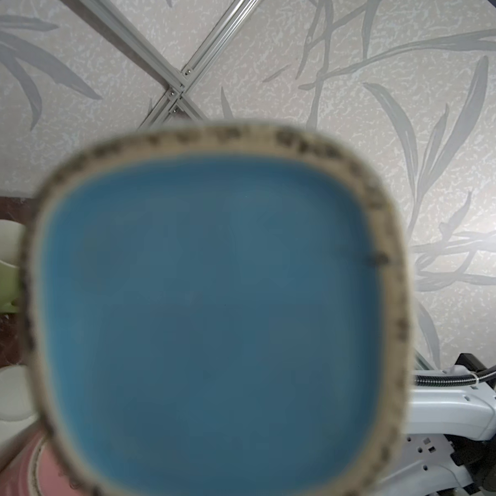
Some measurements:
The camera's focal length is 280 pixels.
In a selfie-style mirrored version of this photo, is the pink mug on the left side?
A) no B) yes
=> A) no
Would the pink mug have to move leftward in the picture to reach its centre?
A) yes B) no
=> B) no
